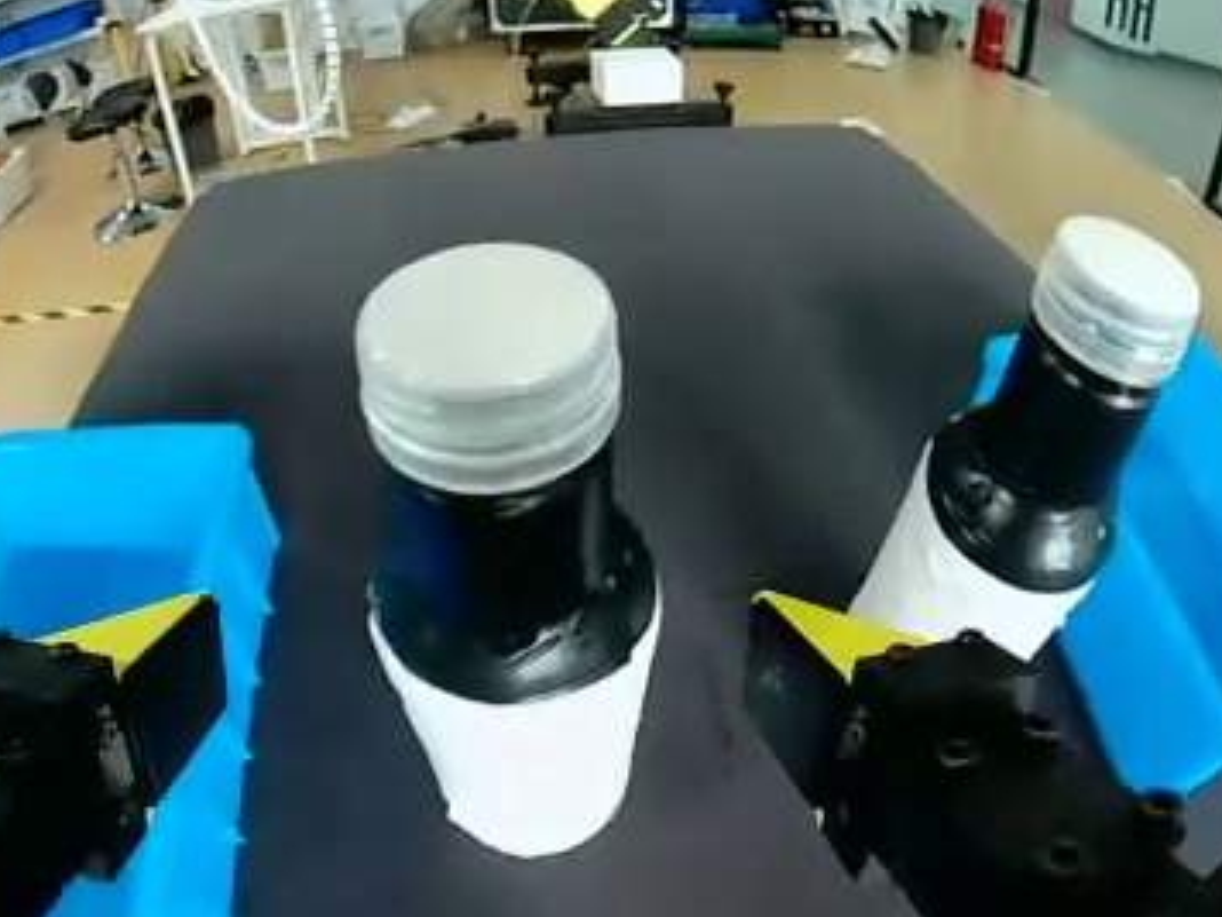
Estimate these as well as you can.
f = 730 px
How wide is the cap at pixel 492,376 from the gripper's point of view?
(A) 1.8 cm
(B) 14.5 cm
(C) 7.3 cm
(D) 3.6 cm
(D)
the depth at the cap at pixel 492,376?
(A) 9.6 cm
(B) 19.4 cm
(C) 2.4 cm
(D) 4.8 cm
(A)
